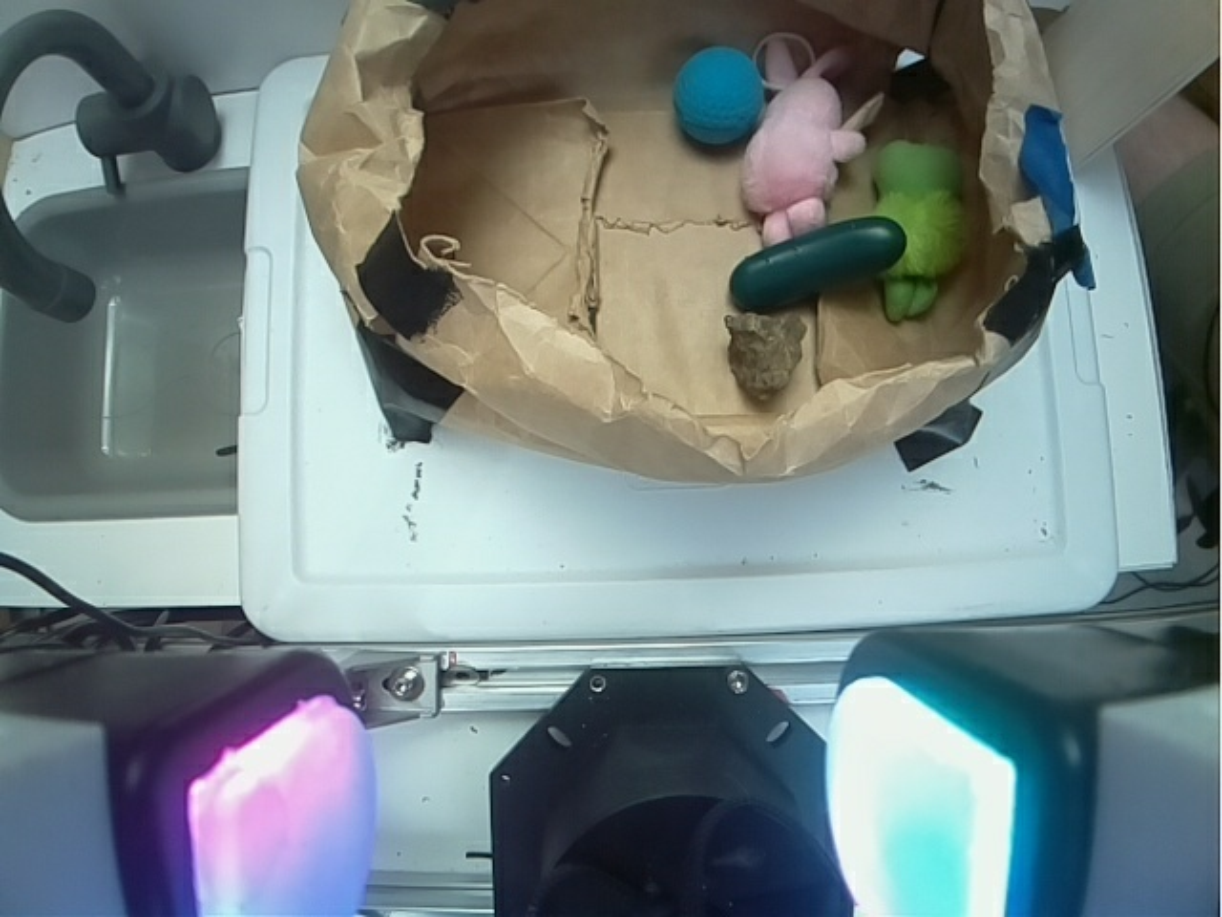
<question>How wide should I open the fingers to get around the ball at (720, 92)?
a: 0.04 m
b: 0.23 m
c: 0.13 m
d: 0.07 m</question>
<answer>a</answer>
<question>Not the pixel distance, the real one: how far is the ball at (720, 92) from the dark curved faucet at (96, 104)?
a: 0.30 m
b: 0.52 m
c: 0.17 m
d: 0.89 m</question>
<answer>a</answer>
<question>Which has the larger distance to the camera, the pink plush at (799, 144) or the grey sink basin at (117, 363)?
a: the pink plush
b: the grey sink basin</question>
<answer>b</answer>
